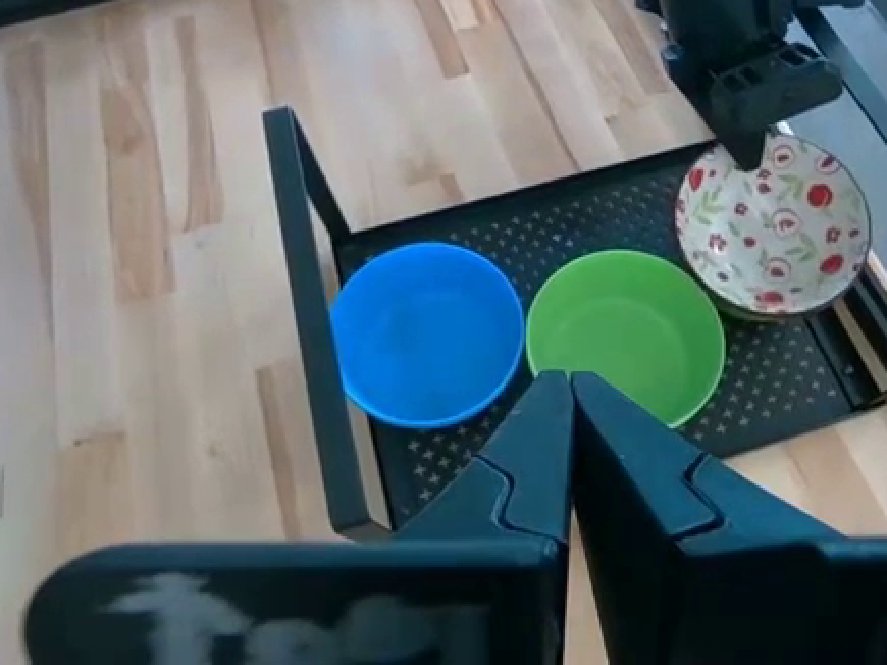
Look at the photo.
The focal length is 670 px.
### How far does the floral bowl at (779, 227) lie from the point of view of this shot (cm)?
43.9

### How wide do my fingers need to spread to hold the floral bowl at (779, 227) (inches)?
4.6

